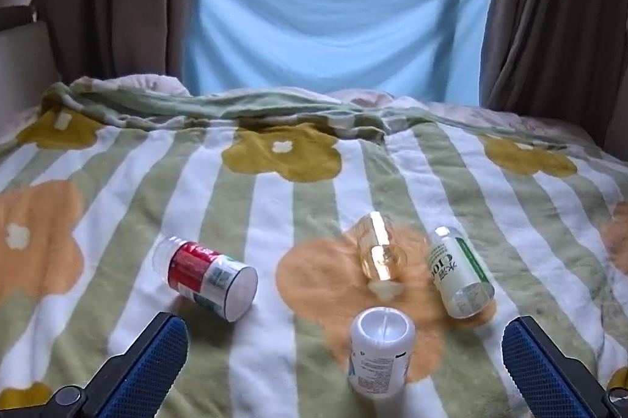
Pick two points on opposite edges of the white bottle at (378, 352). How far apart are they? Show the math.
Actual span: about 5.4 cm
Edges: (350, 351), (410, 354)
Span in pixels = sqrt((410 - 350)^2 + (354 - 351)^2) = 60 px
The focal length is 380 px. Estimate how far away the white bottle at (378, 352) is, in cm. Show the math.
Depth = focal length * actual span / span in pixels = 380 * 5.4 / 60 = 34.2 cm
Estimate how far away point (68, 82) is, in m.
0.945
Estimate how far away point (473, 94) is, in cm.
136.4
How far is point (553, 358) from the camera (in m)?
0.083
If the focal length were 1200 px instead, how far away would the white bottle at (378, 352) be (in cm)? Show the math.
Depth = focal length * actual span / span in pixels = 1200 * 5.4 / 60 = 108.0 cm
